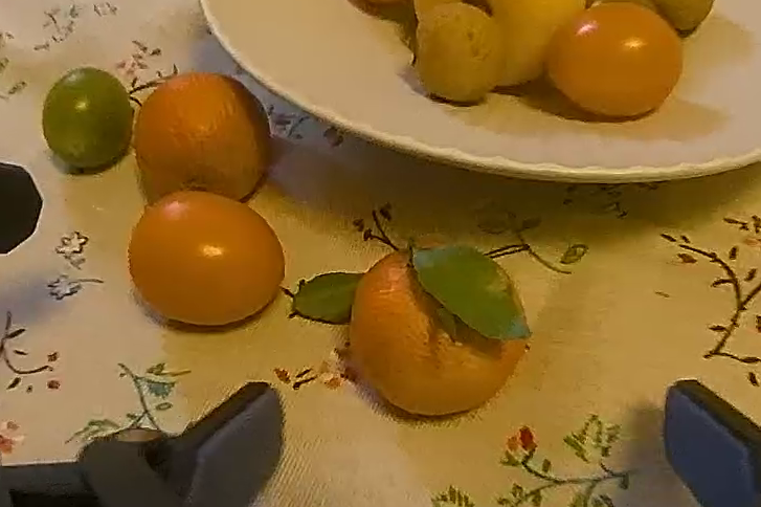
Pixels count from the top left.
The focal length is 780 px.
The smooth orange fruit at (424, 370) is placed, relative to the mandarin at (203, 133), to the right in this shot.
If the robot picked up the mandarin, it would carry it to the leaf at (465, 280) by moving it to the right in the frame.
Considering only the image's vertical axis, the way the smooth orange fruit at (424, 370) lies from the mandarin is down.
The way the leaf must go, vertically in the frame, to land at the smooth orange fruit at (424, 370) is down.
